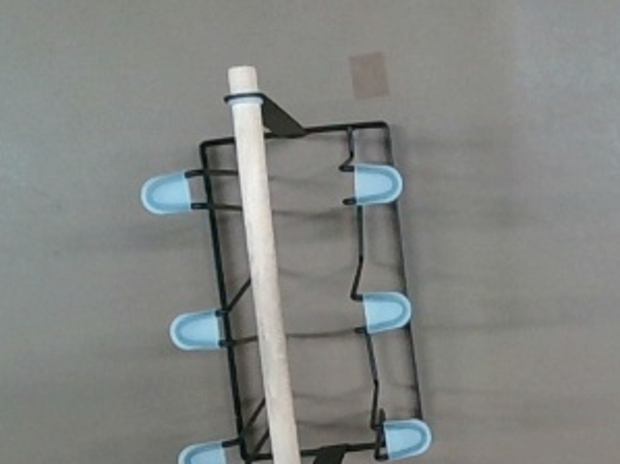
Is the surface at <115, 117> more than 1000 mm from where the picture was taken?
Nope

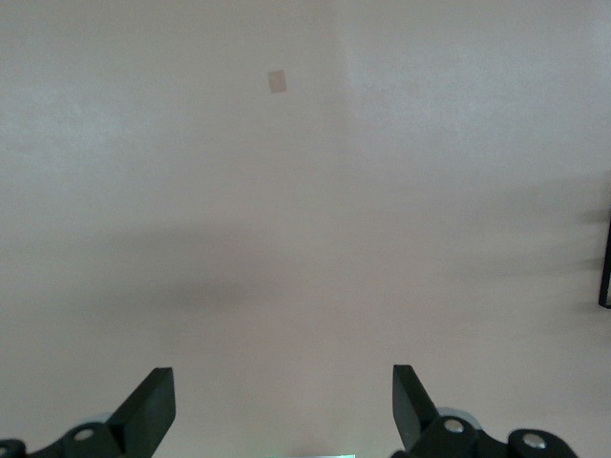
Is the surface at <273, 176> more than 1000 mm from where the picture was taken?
Nope

